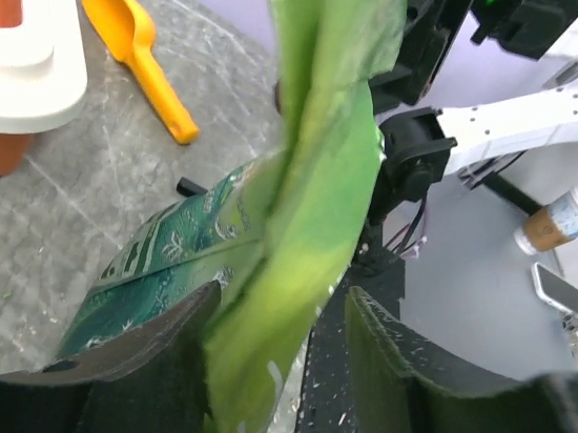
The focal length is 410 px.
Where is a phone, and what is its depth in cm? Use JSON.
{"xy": [559, 290], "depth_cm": 75.8}
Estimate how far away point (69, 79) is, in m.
0.268
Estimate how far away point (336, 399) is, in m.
0.385
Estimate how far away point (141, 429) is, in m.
0.073
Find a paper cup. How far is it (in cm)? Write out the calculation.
Location: (565, 222)
Opposite edges: (552, 203), (570, 240)
Size in pixels = √((570 − 552)² + (240 − 203)²) = 41 px
Physical size ≈ 7.3 cm
Distance = focal length × physical size ÷ size in pixels = 410 × 7.3 ÷ 41 = 73.0 cm
